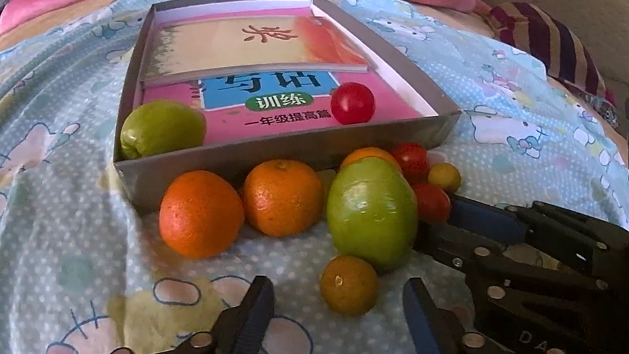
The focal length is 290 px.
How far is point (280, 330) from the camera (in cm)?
10.9
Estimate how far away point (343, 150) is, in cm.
16.4
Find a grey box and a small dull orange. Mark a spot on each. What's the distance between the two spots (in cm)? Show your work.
Grey box: at (229, 159), depth ≈ 13.1 cm
Small dull orange: at (348, 285), depth ≈ 11.3 cm
Offset in the image plane ≈ 7.9 cm
Depth offset = 13.1 - 11.3 = 1.8 cm
Distance = √(offset in the image plane² + depth offset²) = √(7.9² + 1.8²) = 8.1 cm
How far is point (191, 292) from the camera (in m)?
0.109
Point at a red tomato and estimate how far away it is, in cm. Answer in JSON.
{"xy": [352, 102], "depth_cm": 18.1}
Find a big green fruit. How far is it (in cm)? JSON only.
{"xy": [371, 211], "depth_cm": 12.1}
